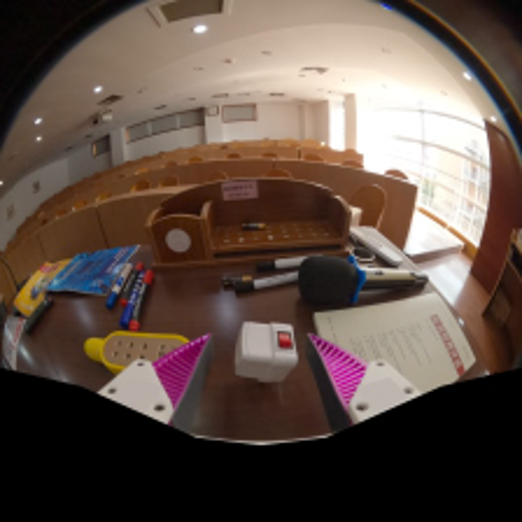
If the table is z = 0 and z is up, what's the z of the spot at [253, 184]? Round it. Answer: approx. 13 cm
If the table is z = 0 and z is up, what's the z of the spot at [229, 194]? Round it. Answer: approx. 11 cm
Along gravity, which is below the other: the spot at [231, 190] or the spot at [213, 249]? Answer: the spot at [213, 249]
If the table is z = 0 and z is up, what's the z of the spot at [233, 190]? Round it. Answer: approx. 12 cm
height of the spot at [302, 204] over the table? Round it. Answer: approx. 7 cm
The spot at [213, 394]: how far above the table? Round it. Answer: approx. 0 cm
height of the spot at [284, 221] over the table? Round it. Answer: approx. 4 cm
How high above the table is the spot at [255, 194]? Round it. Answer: approx. 10 cm
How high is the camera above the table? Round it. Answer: approx. 22 cm
